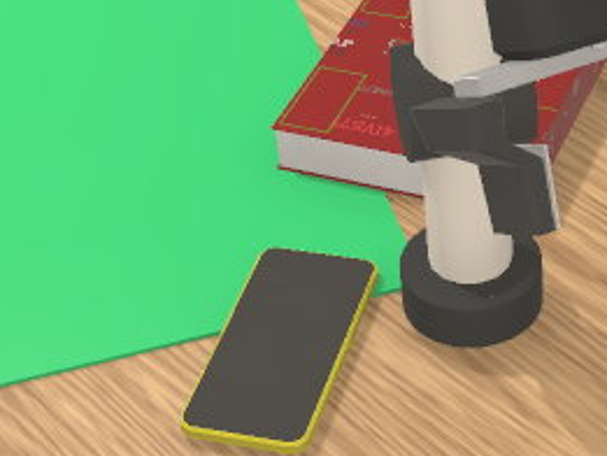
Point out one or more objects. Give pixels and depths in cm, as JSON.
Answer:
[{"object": "phone", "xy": [280, 352], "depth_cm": 95.8}]

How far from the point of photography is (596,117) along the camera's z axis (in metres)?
1.103

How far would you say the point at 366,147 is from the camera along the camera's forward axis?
1.049 m

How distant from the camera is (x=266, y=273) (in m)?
1.007

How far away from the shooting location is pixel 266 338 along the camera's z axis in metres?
0.967
